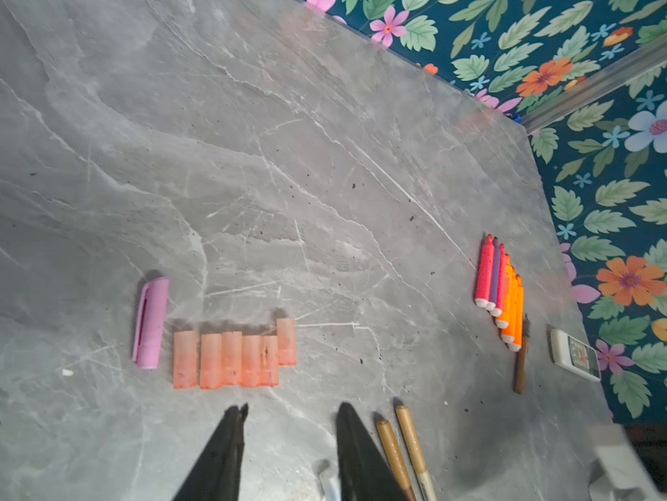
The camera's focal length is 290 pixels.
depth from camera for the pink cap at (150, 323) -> 7.1 in
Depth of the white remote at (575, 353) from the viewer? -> 21.3 in
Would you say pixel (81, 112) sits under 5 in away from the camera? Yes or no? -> no
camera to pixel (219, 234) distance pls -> 9.4 in
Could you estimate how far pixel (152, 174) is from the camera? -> 8.5 in
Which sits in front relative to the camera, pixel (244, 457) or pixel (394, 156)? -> pixel (244, 457)
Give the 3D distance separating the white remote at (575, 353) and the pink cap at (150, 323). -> 25.3 in
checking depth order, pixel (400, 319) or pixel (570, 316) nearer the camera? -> pixel (400, 319)
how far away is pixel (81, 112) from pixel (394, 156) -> 13.8 in
